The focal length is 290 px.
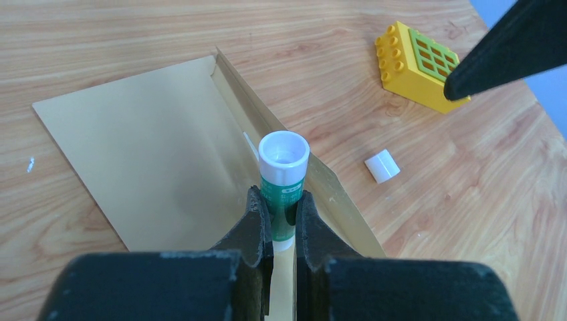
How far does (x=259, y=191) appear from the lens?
0.423 ft

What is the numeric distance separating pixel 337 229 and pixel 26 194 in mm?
170

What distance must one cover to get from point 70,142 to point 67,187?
2.3 centimetres

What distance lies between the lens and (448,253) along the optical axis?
0.244 meters

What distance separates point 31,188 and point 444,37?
48.5cm

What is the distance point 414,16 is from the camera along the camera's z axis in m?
0.390

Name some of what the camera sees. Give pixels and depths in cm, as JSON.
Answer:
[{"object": "small white cap", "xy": [383, 166], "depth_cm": 22.0}, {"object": "green-and-white glue stick", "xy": [283, 175], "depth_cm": 10.8}, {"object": "yellow brick", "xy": [418, 63], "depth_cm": 27.2}]

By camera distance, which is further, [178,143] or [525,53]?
[178,143]

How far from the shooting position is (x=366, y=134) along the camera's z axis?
9.81 inches

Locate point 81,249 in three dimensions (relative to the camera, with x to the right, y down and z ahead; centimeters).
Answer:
(-9.2, 3.8, 12.6)

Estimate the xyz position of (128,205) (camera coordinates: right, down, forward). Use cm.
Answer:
(-7.9, 2.1, 14.2)

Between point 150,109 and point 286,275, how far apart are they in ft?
0.396

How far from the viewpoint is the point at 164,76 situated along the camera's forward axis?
0.582 ft

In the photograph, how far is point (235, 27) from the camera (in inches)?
8.71

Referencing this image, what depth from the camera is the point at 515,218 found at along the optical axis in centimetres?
32.1

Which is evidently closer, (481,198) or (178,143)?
(178,143)

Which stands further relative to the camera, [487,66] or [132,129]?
[132,129]

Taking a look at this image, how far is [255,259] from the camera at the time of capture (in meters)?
0.067
